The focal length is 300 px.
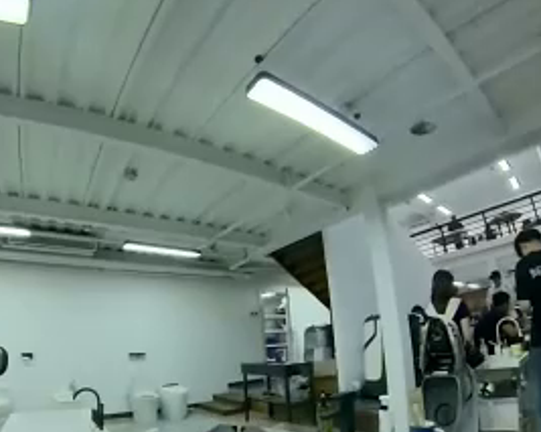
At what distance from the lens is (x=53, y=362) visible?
362.4cm

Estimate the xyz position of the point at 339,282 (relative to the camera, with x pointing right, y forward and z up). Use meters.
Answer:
(0.936, 4.020, -0.875)

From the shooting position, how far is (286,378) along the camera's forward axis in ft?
11.089

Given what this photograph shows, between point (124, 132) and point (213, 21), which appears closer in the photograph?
point (213, 21)

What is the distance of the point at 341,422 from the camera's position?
0.935m

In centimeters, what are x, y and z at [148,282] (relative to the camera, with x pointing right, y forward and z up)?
(-215.7, 506.3, -114.3)

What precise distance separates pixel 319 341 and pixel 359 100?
388.2 centimetres

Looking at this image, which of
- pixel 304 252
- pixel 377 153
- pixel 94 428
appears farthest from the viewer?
pixel 304 252

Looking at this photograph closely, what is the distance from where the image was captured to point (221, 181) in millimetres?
3386

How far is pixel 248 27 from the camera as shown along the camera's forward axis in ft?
5.719

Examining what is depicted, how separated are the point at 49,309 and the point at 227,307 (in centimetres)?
328.6

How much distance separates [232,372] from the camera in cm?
536.3

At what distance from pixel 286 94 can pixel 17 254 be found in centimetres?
425.9

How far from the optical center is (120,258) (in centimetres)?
471.0

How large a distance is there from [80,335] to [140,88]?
157.79 inches

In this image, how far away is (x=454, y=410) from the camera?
5.518 ft

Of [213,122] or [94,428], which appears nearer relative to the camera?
[94,428]

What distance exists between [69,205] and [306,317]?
474.4 cm

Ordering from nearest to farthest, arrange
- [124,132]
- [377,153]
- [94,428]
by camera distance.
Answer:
1. [94,428]
2. [124,132]
3. [377,153]

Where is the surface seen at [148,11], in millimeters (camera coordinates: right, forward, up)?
(-636, 1531, 1166)

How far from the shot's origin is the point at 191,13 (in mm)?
1593

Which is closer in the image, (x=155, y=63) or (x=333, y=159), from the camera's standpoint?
(x=155, y=63)

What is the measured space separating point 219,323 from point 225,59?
190.50 inches
